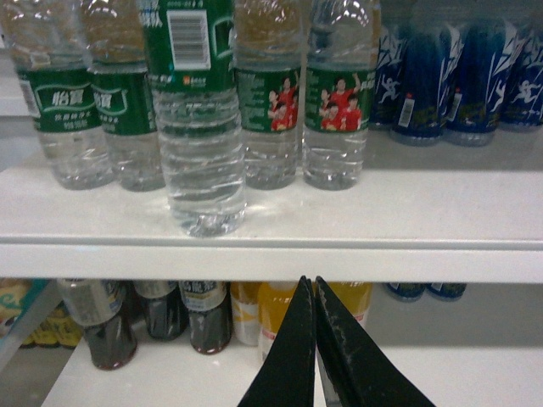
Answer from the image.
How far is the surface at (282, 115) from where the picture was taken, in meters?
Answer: Looks like 0.304 m.
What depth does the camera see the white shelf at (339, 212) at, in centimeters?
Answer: It's roughly 31.4 cm from the lens.
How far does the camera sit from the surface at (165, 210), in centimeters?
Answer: The surface at (165, 210) sits about 31.4 cm away.
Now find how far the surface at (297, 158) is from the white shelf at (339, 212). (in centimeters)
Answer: ~9.3 cm
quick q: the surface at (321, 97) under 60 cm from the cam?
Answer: yes
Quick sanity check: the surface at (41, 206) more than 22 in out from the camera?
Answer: no
